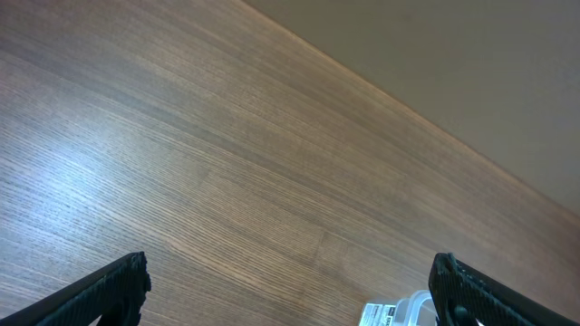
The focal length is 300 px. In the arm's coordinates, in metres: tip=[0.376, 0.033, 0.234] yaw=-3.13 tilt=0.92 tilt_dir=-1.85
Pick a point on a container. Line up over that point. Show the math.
Container: at (410, 311)
Going straight down, the gripper lands at: (204, 282)
Offset right in the picture ≈ 0.183 m
Offset up in the picture ≈ -0.025 m
Picture right, in the arm's axes = (cos(yaw), sin(yaw)) = (cos(-3.13), sin(-3.13)) = (-1.000, -0.012)
Picture up, in the arm's axes = (-sin(yaw), cos(yaw)) = (0.012, -1.000)
Move = offset right · picture right + offset up · picture up = 0.183 · (-1.000, -0.012) + (-0.025) · (0.012, -1.000) = (-0.183, 0.023) m
Target = tip + move = (0.376, 0.033) + (-0.183, 0.023) = (0.193, 0.056) m
Length of the move = √((-0.183)² + 0.023²) = 0.184 m
Already lined up (within 0.02 m)? 0.184 ≥ 0.02, so no
